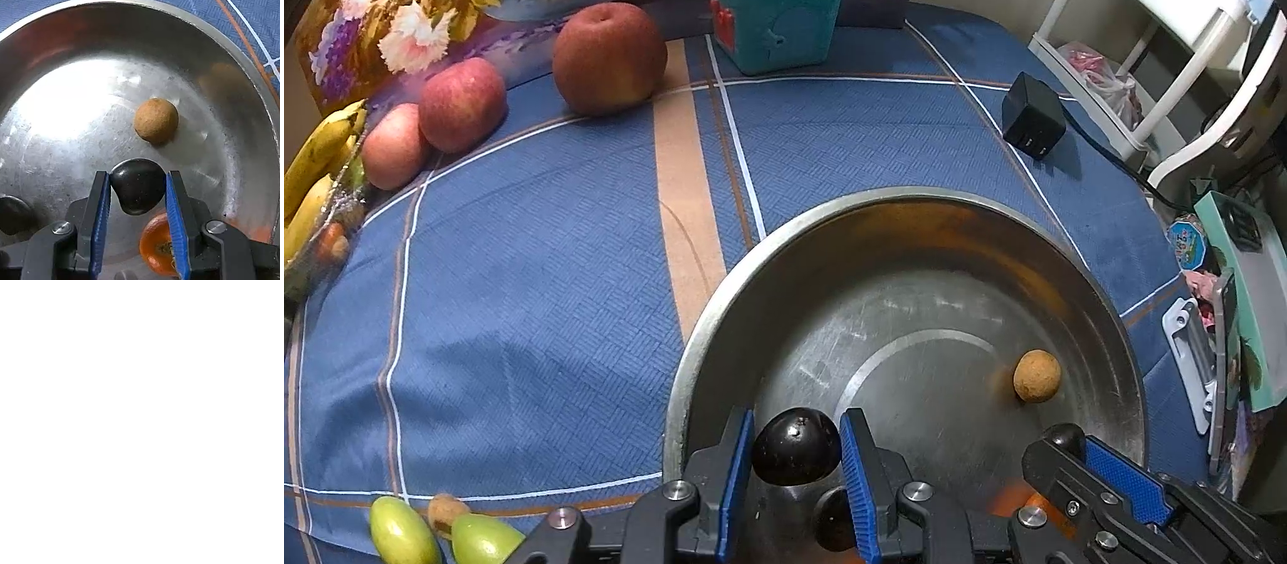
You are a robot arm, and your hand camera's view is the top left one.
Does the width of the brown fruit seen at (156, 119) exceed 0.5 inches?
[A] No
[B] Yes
B
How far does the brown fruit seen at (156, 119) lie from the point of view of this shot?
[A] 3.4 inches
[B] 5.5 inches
B
